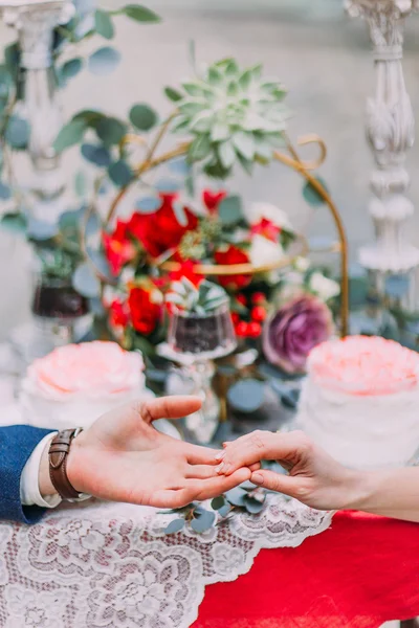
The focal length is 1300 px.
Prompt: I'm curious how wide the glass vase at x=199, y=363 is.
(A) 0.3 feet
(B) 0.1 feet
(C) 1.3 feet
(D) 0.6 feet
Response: (A) 0.3 feet

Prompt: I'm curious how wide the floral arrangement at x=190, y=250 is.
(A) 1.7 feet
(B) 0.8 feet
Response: (B) 0.8 feet

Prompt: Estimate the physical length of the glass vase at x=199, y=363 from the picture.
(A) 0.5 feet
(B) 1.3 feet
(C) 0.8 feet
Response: (A) 0.5 feet

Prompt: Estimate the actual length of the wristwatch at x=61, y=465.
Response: 0.2 feet

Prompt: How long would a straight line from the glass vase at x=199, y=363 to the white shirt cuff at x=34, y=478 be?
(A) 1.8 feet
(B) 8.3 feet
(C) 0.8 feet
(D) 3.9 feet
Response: (C) 0.8 feet

